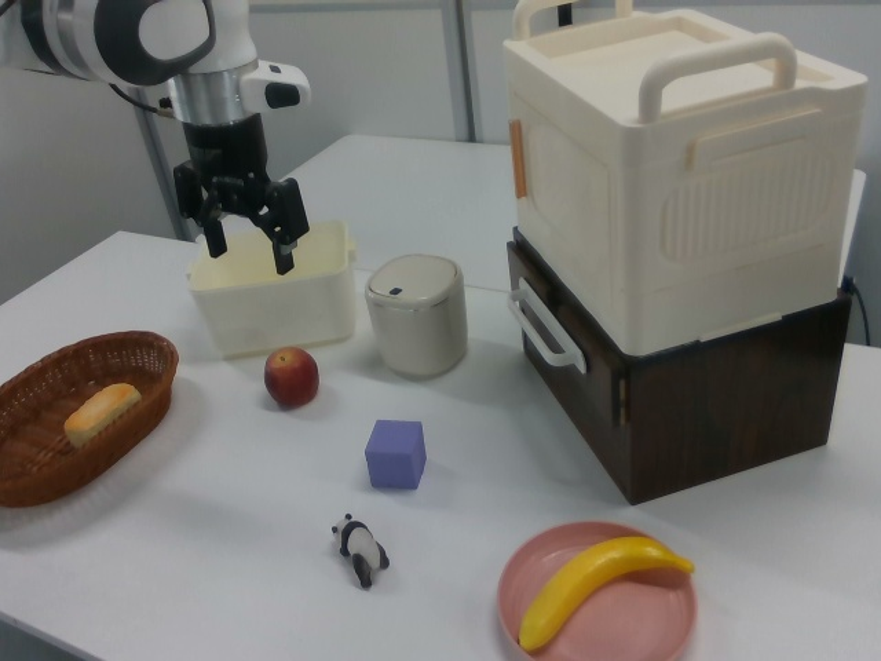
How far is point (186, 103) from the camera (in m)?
0.763
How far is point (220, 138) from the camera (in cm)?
78.5
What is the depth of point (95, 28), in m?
0.640
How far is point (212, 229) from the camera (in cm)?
89.9
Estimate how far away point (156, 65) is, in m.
0.671
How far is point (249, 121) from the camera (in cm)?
80.6
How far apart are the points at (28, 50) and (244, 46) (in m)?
0.179
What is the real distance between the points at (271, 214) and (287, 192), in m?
0.041
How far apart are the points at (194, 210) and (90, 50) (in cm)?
25.9
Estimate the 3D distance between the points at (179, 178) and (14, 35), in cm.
21.4
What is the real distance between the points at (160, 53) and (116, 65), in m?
0.036
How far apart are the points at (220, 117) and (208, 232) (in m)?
0.161
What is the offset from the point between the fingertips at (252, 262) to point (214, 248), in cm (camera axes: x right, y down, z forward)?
-4.3, -1.5, 0.6
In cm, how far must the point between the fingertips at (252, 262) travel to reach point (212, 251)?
4.6
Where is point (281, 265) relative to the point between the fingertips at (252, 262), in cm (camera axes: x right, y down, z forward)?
3.8, 0.6, -3.5
